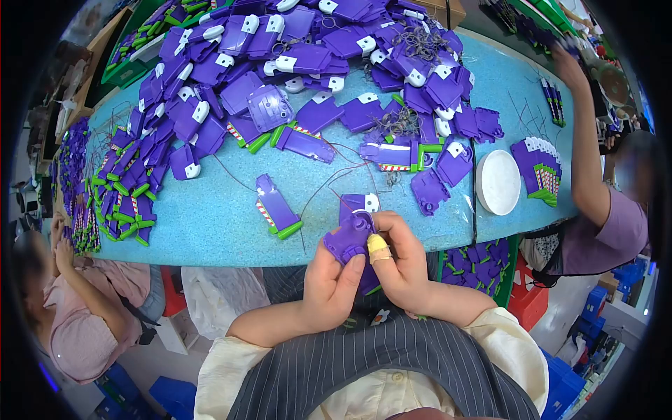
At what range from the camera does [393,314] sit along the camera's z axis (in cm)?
24.8

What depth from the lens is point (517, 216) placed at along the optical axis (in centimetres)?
31.2

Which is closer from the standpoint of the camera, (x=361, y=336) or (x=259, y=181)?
(x=361, y=336)

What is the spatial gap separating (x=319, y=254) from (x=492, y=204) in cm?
28.0

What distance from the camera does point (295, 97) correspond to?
27.3 centimetres

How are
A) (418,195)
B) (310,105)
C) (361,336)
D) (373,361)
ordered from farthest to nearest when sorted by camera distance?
(418,195)
(310,105)
(361,336)
(373,361)

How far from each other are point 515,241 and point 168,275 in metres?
1.293

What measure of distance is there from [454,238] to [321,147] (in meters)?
0.249

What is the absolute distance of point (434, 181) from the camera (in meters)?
0.297

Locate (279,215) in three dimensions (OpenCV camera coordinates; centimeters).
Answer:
(-8.1, 0.3, 28.4)

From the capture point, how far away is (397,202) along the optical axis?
0.301m

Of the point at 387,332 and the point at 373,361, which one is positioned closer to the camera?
the point at 373,361

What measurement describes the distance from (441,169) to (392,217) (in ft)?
0.473

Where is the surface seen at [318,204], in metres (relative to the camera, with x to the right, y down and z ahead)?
(-0.028, -0.013, 0.295)

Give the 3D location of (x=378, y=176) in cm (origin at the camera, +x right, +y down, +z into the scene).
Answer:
(5.6, -5.1, 29.5)

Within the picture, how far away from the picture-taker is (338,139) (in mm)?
286

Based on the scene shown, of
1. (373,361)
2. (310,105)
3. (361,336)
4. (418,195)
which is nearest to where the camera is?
(373,361)

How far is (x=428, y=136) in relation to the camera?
0.276 metres

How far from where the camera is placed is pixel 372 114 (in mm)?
252

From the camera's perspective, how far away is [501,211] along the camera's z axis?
0.281 meters

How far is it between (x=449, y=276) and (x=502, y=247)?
250 mm

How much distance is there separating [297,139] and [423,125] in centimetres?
18.0

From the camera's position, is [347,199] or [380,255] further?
[347,199]
